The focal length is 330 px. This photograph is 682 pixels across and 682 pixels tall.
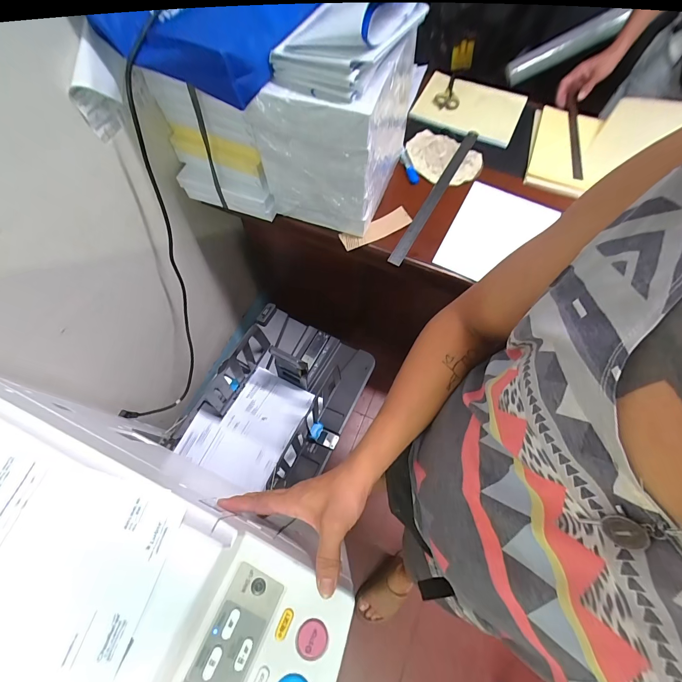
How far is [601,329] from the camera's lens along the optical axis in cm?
18.5

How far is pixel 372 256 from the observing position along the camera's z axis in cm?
74.7

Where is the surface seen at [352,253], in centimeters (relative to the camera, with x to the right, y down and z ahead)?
(2.6, -19.9, 73.7)

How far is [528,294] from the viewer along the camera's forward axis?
0.909 feet

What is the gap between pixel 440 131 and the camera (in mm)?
804

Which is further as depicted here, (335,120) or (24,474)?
(335,120)

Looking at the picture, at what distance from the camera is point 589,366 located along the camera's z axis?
7.26 inches

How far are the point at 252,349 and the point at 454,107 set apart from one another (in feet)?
2.737

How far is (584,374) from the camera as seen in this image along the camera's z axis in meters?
0.189

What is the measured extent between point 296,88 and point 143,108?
13.07 inches

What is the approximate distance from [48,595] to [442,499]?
340 millimetres

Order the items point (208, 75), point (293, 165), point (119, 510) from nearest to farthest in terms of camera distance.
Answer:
1. point (119, 510)
2. point (208, 75)
3. point (293, 165)

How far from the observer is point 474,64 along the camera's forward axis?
4.355ft

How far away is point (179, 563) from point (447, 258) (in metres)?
0.691

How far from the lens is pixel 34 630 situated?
0.833ft

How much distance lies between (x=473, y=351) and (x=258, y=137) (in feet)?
1.729

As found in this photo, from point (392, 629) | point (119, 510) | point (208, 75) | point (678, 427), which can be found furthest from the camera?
point (392, 629)

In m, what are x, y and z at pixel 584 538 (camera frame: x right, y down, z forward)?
(0.146, 0.118, 0.195)

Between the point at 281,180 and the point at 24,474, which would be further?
the point at 281,180

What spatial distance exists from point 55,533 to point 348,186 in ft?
2.031

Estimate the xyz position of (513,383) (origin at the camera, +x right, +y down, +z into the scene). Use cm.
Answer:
(13.2, 3.3, 24.9)

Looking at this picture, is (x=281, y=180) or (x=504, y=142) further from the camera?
(x=504, y=142)

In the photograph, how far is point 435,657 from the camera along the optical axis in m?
1.030
